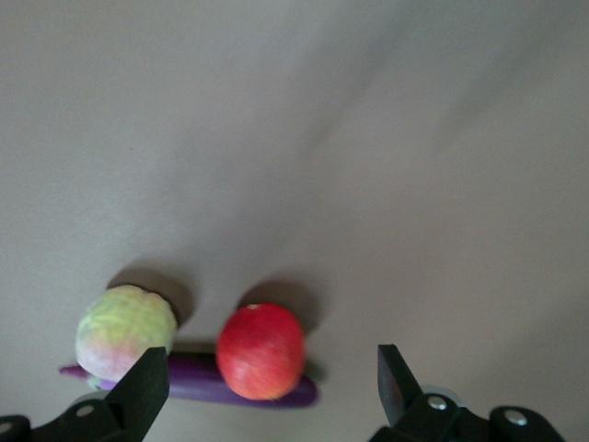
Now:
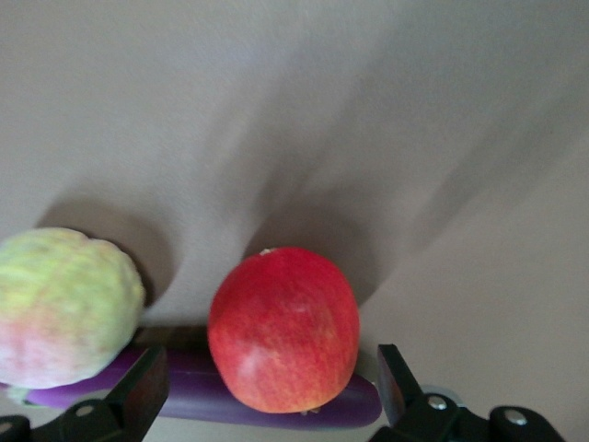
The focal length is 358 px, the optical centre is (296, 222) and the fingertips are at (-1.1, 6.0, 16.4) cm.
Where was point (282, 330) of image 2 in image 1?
[259, 356]
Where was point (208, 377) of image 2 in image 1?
[214, 376]
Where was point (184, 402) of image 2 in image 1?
[198, 391]
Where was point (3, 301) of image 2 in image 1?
[109, 335]
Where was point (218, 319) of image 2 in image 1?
[223, 348]
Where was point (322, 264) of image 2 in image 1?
[284, 317]
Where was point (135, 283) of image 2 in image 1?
[173, 320]
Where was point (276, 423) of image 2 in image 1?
[255, 405]
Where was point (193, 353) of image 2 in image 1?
[204, 360]
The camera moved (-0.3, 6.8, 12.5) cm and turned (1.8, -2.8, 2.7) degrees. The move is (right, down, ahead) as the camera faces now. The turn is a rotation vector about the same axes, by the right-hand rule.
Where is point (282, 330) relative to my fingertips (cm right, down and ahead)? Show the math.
In image 1: (259, 356)
Lens distortion: small
Without the rotation = (259, 356) rotated by (-1.8, 2.8, -2.7) degrees = (283, 370)
Parallax in y = 370 - 330 = 40 px
Pixels from centre = 370 - 222 = 148 px
Depth = (focal length * move down - pixels from centre * move ahead) / parallax = (358 * 6.8 - 148 * 12.5) / 40 = (2434.4 - 1850) / 40 = 584.4 / 40 = 14.6 cm
Right of the camera = (x - centre x) * depth / focal length = (282 - 296) * 14.6 / 358 = -0.6 cm
Down from the camera = (y - centre y) * depth / focal length = (330 - 222) * 14.6 / 358 = 4.4 cm
From the fingertips = (right, down, depth) - fingertips = (-0.6, 4.4, 14.6) - (-1.1, 6.0, 16.4) = (0.5, -1.6, -1.8) cm
Is that point where the fingertips would close? maybe
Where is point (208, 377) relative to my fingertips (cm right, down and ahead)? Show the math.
In image 1: (214, 376)
Lens distortion: small
Without the rotation = (214, 376) rotated by (-1.8, 2.8, -2.7) degrees = (239, 391)
Parallax in x = 239 - 208 = 31 px
Pixels from centre = 239 - 296 = -57 px
Depth = (focal length * move right - pixels from centre * move ahead) / parallax = (358 * (-0.3) - (-57) * 12.5) / 31 = (-107.4 - (-712.5)) / 31 = 605.1 / 31 = 19.5 cm
Right of the camera = (x - centre x) * depth / focal length = (208 - 296) * 19.5 / 358 = -4.8 cm
Down from the camera = (y - centre y) * depth / focal length = (377 - 222) * 19.5 / 358 = 8.4 cm
From the fingertips = (right, down, depth) - fingertips = (-4.8, 8.4, 19.5) - (-1.1, 6.0, 16.4) = (-3.7, 2.4, 3.1) cm
Is that point where the fingertips would close? no
